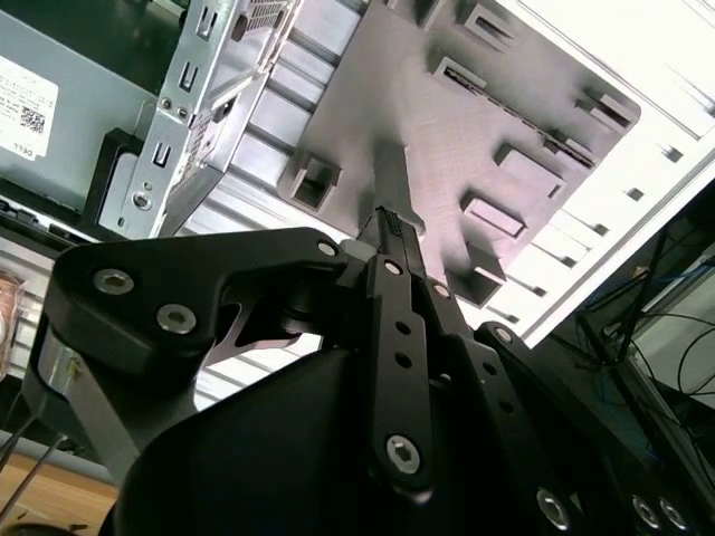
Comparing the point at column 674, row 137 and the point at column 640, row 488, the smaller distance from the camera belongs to the point at column 640, row 488.
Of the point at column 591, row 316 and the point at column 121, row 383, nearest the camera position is the point at column 121, row 383.
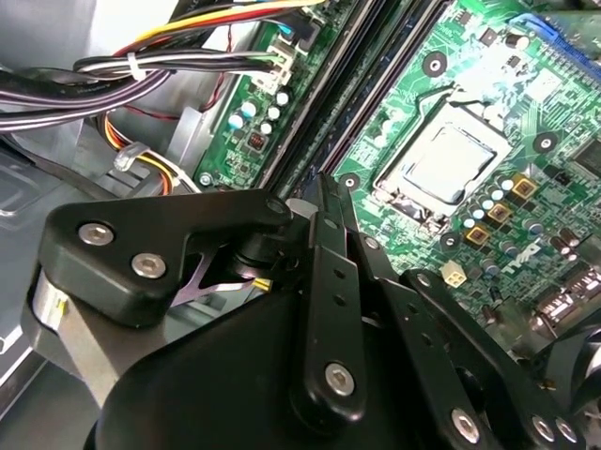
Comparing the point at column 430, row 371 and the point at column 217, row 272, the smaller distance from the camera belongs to the point at column 430, row 371.
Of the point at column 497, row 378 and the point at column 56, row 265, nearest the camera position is the point at column 56, row 265.
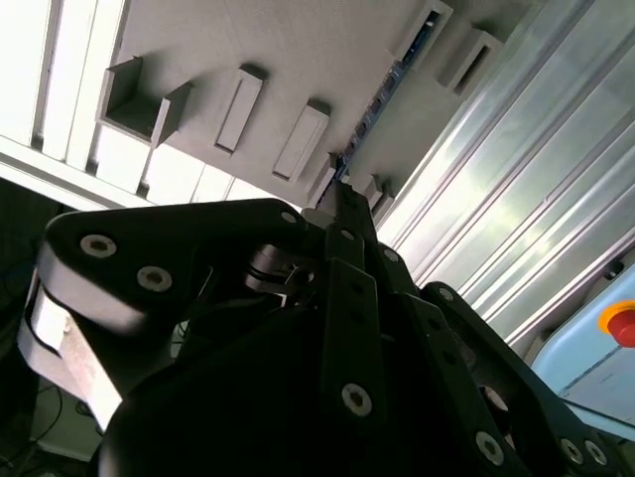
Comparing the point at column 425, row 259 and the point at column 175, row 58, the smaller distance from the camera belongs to the point at column 175, row 58.
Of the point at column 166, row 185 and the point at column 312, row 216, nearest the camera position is the point at column 312, row 216.
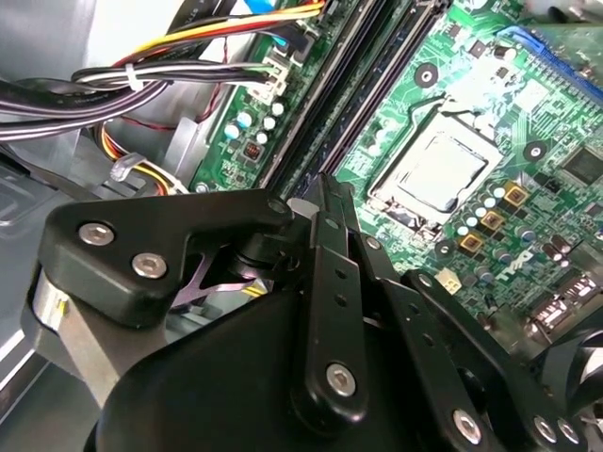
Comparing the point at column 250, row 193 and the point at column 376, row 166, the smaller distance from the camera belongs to the point at column 250, row 193.
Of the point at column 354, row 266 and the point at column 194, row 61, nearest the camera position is the point at column 354, row 266.
